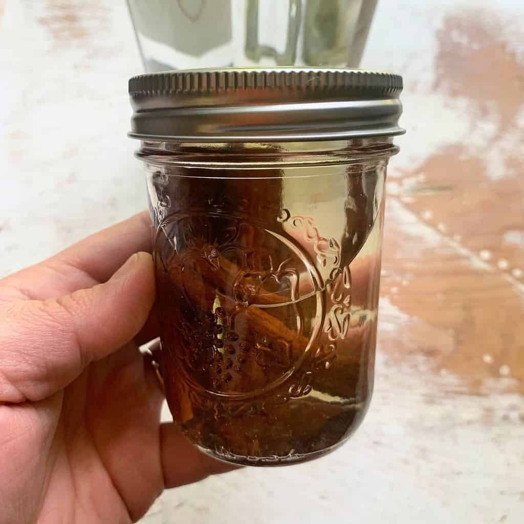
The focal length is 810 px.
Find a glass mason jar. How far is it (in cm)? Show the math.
Pixel: (267, 252)
Edge pixels: (264, 72), (267, 462)
Size in pixels = √((267 − 264)² + (462 − 72)²) = 390 px
Physical size ≈ 10.6 cm
Distance = focal length × physical size ÷ size in pixels = 810 × 10.6 ÷ 390 = 22.0 cm
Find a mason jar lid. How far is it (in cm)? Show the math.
Pixel: (265, 105)
Edge pixels: (133, 107), (399, 103)
Size in pixels = √((399 − 133)² + (107 − 103)²) = 266 px
Physical size ≈ 6.6 cm
Distance = focal length × physical size ÷ size in pixels = 810 × 6.6 ÷ 266 = 20.1 cm
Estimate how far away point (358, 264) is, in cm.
22.9
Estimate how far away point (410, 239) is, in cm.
31.0
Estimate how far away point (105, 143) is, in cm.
30.6
